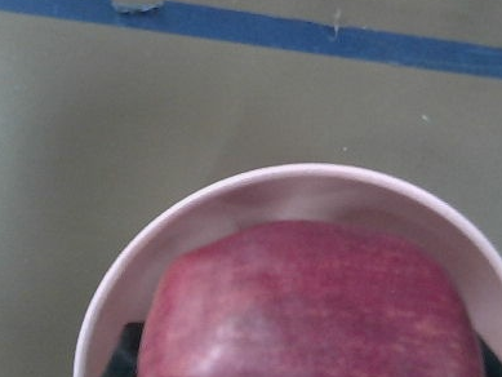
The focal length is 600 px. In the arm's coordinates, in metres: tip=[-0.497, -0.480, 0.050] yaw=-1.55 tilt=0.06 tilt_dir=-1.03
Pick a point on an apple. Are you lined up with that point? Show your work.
Apple: pixel (311, 375)
Going straight down, the gripper lands at: (295, 352)
Error right in the image ≈ -0.002 m
Error up in the image ≈ 0.015 m (measured in the arm's xy plane; from this camera angle, the point appears below the landing spot)
Image right, in the arm's axes = (cos(yaw), sin(yaw)) = (cos(-1.55), sin(-1.55)) = (0.021, -1.000)
Image up, in the arm's axes = (-sin(yaw), cos(yaw)) = (1.000, 0.021)
Move = error right × image right + error up × image up = -0.002 × (0.021, -1.000) + 0.015 × (1.000, 0.021) = (0.015, 0.002) m
Goal = tip + move = (-0.497, -0.480) + (0.015, 0.002) = (-0.482, -0.478) m
Distance to move = √(0.015² + 0.002²) = 0.015 m
Lined up (within 0.02 m)? 0.015 < 0.02, so yes
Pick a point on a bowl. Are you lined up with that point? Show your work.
Bowl: pixel (316, 191)
Going straight down, the gripper lands at: (295, 352)
Error right in the image ≈ 0.008 m
Error up in the image ≈ 0.039 m
Image right, in the arm's axes = (cos(yaw), sin(yaw)) = (cos(-1.55), sin(-1.55)) = (0.021, -1.000)
Image up, in the arm's axes = (-sin(yaw), cos(yaw)) = (1.000, 0.021)
Move = error right × image right + error up × image up = 0.008 × (0.021, -1.000) + 0.039 × (1.000, 0.021) = (0.039, -0.007) m
Goal = tip + move = (-0.497, -0.480) + (0.039, -0.007) = (-0.458, -0.487) m
Distance to move = √(0.039² + (-0.007)²) = 0.040 m
Lined up (within 0.02 m)? 0.040 ≥ 0.02, so no
